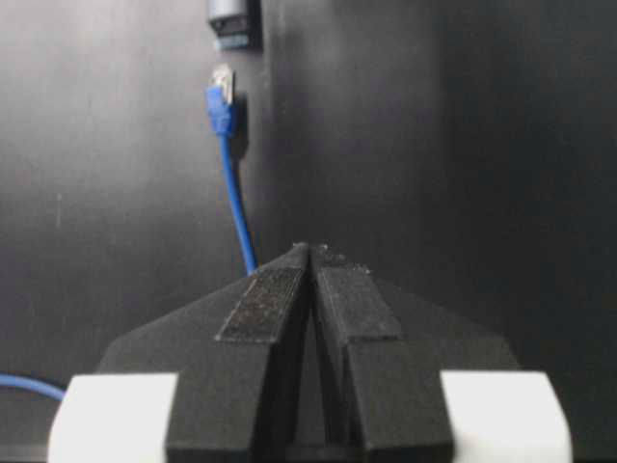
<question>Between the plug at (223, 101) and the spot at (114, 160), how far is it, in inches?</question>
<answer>2.6 in</answer>
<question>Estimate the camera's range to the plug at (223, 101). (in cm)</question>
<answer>31.0 cm</answer>
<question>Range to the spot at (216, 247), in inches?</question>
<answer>12.3 in</answer>
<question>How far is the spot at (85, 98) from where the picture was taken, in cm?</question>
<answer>33.3 cm</answer>
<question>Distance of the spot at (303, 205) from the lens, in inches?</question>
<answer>12.3 in</answer>
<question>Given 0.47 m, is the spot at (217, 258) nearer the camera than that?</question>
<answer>Yes</answer>
